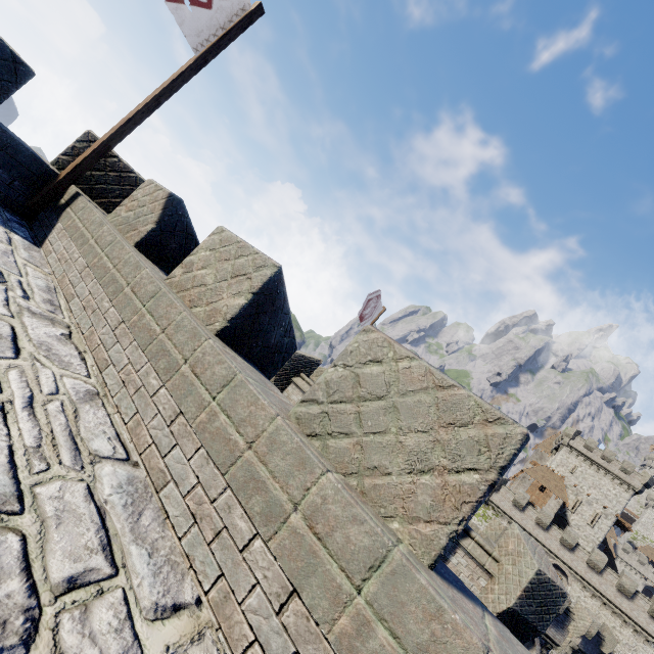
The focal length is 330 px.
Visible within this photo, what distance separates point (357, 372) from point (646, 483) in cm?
6977

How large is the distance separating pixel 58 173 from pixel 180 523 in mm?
6579

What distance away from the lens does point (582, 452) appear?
5306 centimetres

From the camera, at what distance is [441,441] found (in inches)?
81.9

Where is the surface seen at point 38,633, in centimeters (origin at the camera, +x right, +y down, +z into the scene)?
(-109, 116, 124)

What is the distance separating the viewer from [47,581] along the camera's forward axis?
1.40m

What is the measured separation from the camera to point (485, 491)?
1.90 m

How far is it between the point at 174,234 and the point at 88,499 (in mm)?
4002

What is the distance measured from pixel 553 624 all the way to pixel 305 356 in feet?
100

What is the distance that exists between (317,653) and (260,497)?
31.1 inches

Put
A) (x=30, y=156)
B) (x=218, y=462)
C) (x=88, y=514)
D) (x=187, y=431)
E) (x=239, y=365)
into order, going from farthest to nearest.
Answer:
(x=30, y=156) > (x=239, y=365) > (x=187, y=431) > (x=218, y=462) > (x=88, y=514)

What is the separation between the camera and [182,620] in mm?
1710

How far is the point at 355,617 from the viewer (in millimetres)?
1609

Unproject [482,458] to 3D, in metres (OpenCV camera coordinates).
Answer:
(0.93, 0.79, 1.96)

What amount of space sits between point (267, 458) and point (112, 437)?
1.33 metres

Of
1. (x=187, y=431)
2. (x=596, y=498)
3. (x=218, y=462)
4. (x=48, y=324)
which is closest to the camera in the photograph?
(x=218, y=462)

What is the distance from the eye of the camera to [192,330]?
2.98m

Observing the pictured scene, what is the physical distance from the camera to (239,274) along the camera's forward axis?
3537 mm

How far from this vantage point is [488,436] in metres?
2.00

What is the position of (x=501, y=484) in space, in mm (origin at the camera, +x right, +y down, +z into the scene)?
(23943, 21696, 44938)

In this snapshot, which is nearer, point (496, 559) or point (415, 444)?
point (415, 444)

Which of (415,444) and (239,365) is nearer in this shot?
(415,444)

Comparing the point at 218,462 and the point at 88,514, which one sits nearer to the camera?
the point at 88,514
